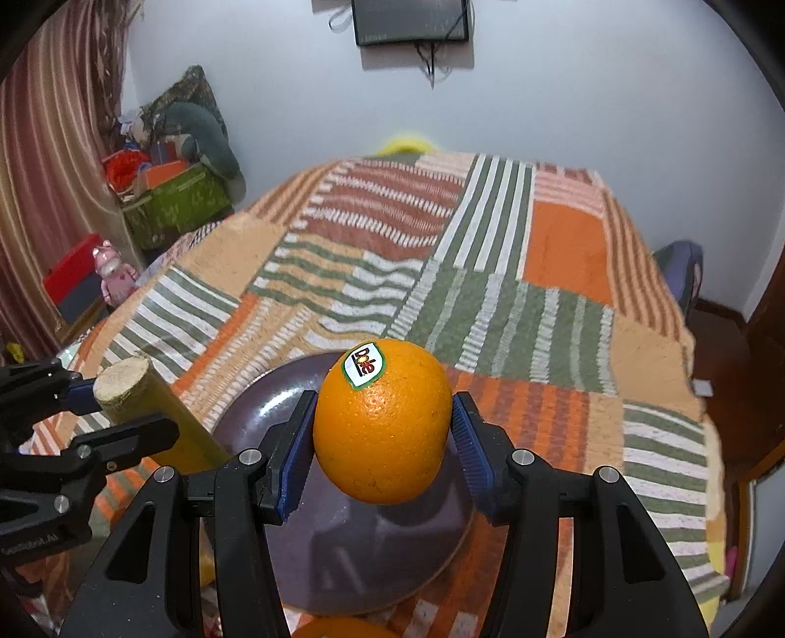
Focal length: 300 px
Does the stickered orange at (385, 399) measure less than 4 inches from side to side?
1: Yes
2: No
1: Yes
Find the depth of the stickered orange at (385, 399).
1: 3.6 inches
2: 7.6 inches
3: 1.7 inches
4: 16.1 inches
1: 3.6 inches
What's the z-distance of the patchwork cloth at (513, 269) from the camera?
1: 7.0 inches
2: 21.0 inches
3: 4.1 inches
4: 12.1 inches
4: 12.1 inches
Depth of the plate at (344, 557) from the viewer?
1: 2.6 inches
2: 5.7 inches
2: 5.7 inches
